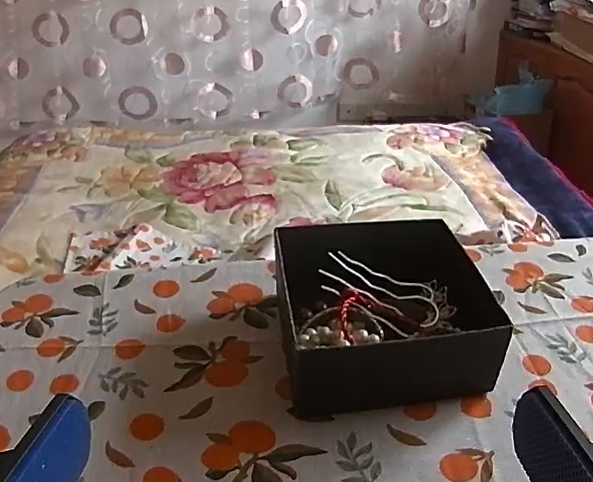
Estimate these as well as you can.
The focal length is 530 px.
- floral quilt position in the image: x=236, y=177
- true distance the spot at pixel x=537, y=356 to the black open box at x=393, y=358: 5 inches
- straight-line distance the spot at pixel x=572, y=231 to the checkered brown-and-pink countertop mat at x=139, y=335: not in the image
